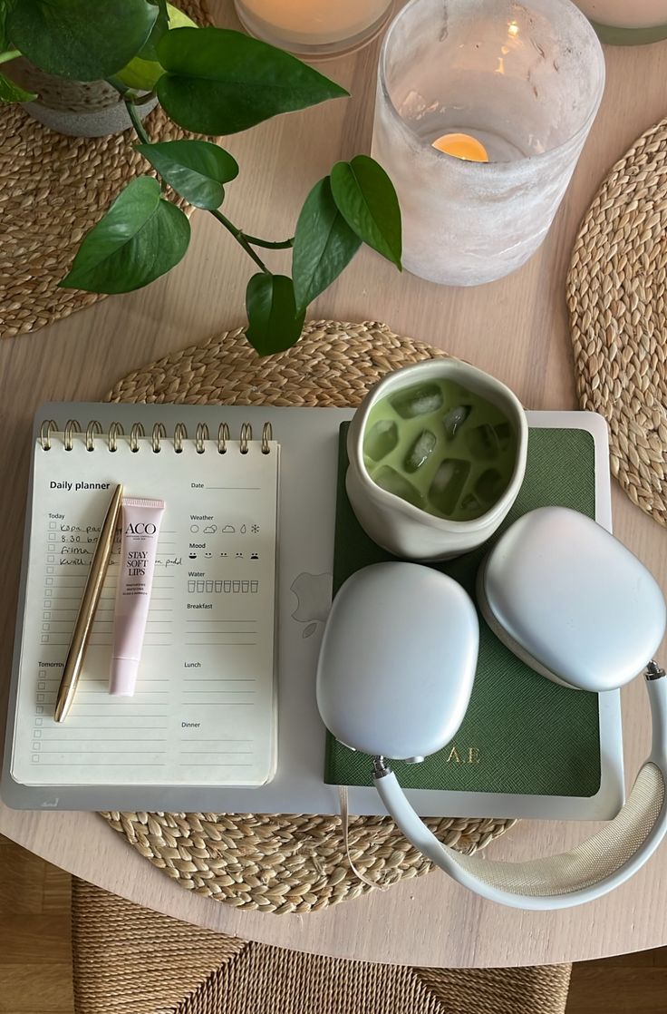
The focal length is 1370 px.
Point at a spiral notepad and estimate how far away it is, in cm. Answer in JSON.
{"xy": [185, 615], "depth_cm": 71.1}
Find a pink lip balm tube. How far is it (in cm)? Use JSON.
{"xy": [133, 588], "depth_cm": 70.5}
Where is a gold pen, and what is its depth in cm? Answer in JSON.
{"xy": [88, 609], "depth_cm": 70.1}
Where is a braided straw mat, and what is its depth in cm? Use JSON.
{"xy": [284, 840], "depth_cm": 71.7}
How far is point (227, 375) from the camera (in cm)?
75.3
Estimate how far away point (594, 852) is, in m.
0.68
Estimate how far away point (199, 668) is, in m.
0.71
